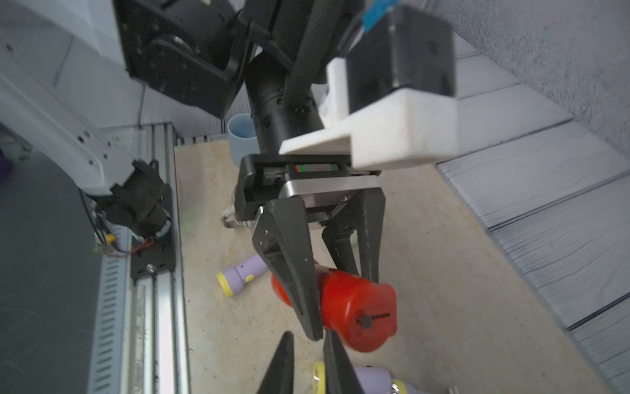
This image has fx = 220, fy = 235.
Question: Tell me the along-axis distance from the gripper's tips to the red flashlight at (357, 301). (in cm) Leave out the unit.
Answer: 1.9

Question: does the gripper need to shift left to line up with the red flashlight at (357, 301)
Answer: no

